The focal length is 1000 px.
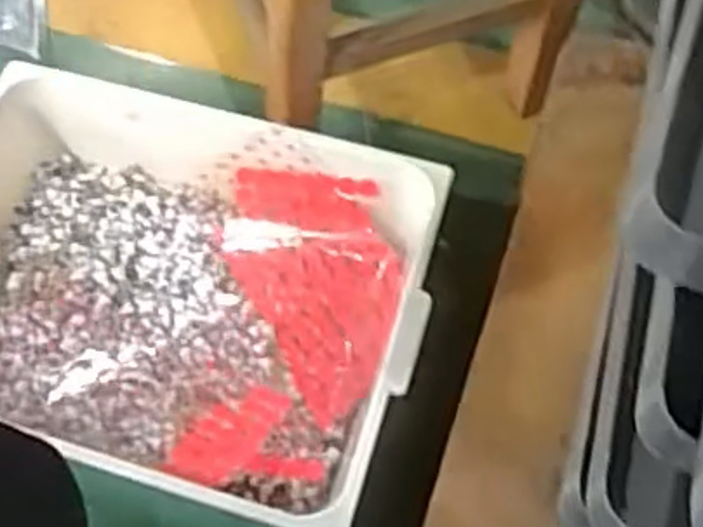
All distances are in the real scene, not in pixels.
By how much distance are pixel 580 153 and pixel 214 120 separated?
0.27m

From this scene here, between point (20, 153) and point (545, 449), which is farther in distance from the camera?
point (20, 153)

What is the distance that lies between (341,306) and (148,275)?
6.13 inches

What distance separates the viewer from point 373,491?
2.417 ft

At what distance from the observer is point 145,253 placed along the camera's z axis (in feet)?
2.59

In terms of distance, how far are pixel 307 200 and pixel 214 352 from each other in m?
0.14

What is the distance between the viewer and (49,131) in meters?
0.81

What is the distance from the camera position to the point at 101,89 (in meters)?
0.77

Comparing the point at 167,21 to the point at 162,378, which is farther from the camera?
the point at 167,21

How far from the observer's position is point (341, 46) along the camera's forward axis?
0.73m

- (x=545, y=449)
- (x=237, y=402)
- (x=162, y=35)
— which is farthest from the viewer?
(x=162, y=35)

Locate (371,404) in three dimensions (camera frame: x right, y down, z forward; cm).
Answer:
(1.3, 9.2, 65.9)

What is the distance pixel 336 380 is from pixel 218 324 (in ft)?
0.34

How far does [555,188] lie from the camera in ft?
2.30

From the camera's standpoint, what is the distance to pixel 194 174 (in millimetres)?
799

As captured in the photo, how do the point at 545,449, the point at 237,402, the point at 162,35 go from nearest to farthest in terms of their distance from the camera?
the point at 545,449 < the point at 237,402 < the point at 162,35

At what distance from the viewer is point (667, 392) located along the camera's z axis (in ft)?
1.26

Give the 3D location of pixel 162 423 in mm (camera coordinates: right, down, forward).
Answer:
(-140, 119, 736)

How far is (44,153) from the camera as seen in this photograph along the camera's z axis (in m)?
0.82

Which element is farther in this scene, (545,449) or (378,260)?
(378,260)

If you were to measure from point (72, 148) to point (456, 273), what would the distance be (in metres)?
0.33

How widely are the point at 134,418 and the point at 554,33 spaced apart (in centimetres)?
43.5

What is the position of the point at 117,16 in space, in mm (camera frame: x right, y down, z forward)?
(-231, -245, 970)
